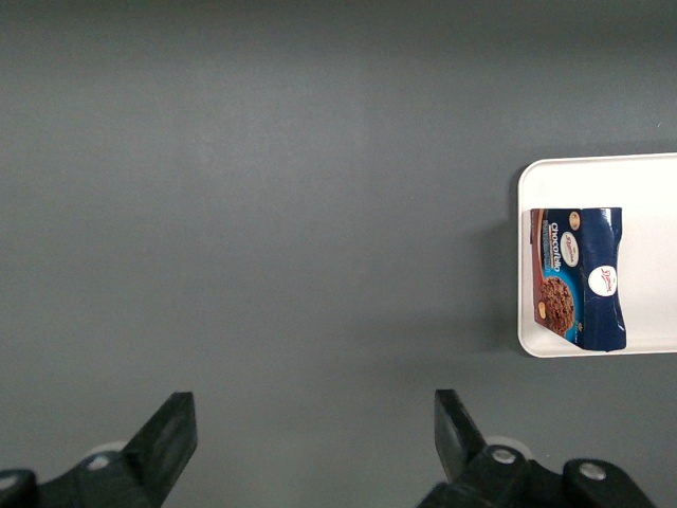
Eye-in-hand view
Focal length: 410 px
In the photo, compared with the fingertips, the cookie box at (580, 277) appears higher.
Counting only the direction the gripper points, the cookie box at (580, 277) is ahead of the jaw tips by 10 in.
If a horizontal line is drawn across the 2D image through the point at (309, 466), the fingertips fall above it.
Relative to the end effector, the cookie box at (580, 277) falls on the right.
